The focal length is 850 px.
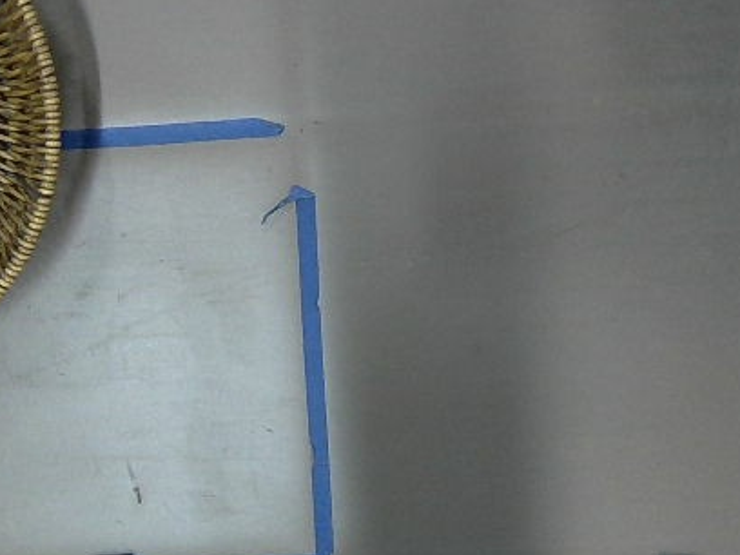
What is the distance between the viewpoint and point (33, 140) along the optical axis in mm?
399

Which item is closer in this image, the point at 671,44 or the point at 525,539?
the point at 671,44

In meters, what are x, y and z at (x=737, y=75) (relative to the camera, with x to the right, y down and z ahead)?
(0.178, -0.098, 0.425)

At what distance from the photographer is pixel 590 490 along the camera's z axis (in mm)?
458

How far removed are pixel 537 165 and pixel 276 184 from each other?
13.1 centimetres

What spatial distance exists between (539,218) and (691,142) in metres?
0.082

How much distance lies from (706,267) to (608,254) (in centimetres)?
5.0

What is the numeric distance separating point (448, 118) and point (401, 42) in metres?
0.043

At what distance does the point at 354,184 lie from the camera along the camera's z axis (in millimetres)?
429

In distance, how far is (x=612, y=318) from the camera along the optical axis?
1.454ft

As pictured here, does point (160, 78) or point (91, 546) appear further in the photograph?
point (91, 546)

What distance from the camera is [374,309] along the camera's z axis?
0.439 metres

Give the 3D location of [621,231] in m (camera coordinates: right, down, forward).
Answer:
(0.126, -0.023, 0.436)

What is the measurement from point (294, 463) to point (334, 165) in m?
0.159

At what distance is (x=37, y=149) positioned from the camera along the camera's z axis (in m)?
0.394

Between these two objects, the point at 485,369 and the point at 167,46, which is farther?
the point at 485,369

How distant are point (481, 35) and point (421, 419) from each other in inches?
7.75

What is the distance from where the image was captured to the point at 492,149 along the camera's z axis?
428mm

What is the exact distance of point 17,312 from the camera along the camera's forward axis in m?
0.433

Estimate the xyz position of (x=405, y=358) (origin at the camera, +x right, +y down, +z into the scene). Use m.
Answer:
(0.018, 0.042, 0.443)

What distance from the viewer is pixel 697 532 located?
0.464 metres
